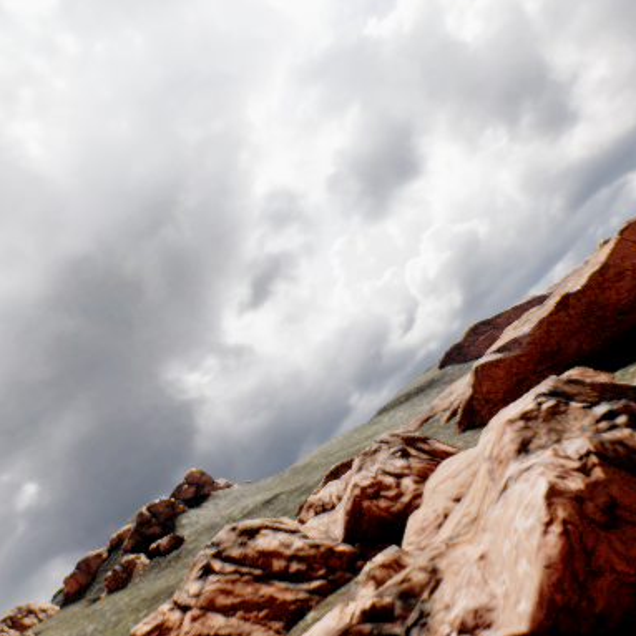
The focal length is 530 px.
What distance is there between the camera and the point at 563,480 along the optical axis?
18502mm

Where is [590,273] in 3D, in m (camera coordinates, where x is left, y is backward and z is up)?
(-26.59, -53.76, 4.41)

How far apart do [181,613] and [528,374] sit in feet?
129

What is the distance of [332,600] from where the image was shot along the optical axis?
3398cm

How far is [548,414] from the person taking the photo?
930 inches

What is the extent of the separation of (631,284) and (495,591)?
43.3 metres

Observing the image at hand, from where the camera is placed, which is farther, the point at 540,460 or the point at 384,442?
the point at 384,442

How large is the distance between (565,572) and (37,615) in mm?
84893

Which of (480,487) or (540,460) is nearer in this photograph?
(540,460)

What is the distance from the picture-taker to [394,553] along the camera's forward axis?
3059cm

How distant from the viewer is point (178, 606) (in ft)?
119

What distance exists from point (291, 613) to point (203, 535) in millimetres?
47608

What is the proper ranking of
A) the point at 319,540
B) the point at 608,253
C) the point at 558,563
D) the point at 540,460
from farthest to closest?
1. the point at 608,253
2. the point at 319,540
3. the point at 540,460
4. the point at 558,563

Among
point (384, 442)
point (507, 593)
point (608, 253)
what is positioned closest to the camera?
point (507, 593)

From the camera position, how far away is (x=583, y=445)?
20.4 metres

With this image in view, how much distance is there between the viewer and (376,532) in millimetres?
39425

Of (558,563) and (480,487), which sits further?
(480,487)

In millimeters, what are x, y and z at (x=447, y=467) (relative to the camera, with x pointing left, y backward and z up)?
(-9304, -39683, -10919)

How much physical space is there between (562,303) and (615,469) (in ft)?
127

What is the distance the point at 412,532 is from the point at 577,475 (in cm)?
1816

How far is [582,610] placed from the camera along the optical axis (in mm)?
15936

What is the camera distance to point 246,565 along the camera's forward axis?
123ft

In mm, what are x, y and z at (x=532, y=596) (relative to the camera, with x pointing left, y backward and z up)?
(-6429, -16731, -8463)
